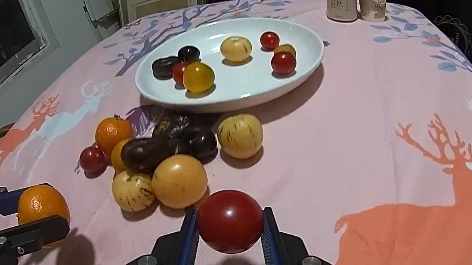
* **the red tomato near (230, 221) width:** 3 cm.
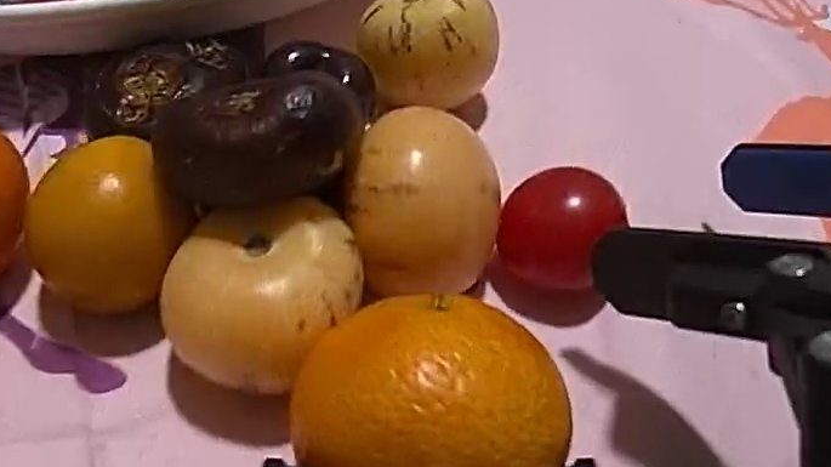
* **the dark brown fruit near (256, 138) width:** 2 cm.
